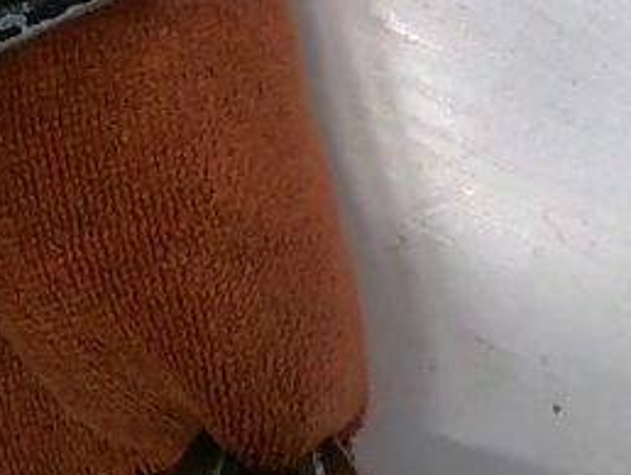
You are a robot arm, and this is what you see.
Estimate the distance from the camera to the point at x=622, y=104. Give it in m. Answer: 0.124
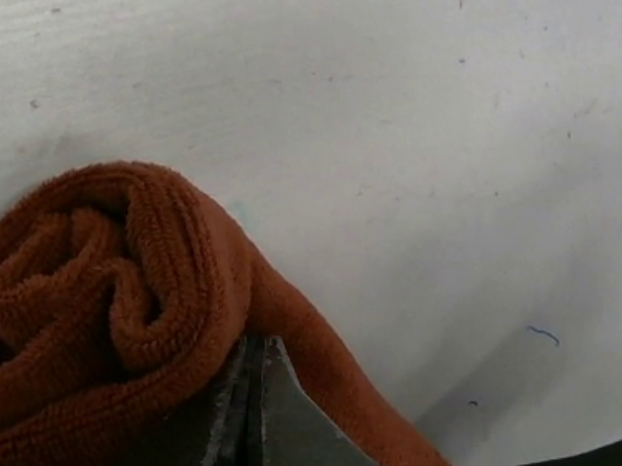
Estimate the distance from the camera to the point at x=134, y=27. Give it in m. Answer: 0.146
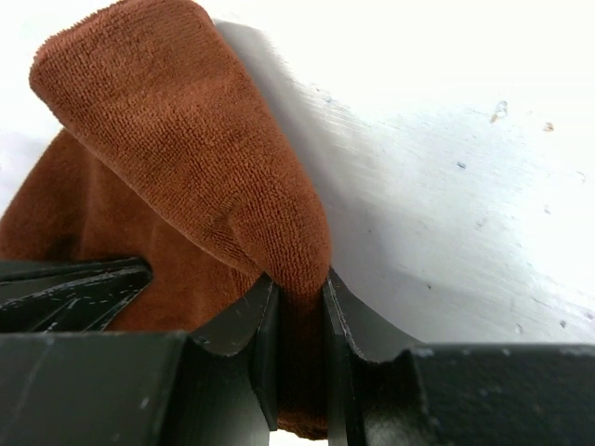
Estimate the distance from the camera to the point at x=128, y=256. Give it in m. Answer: 0.193
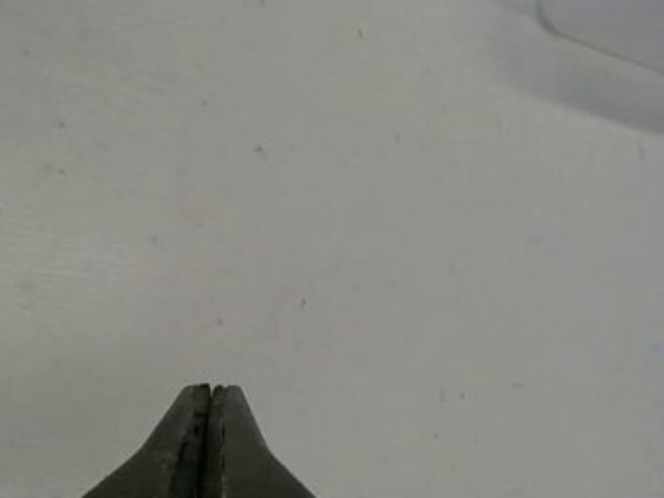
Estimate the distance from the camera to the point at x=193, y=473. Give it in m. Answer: 0.095
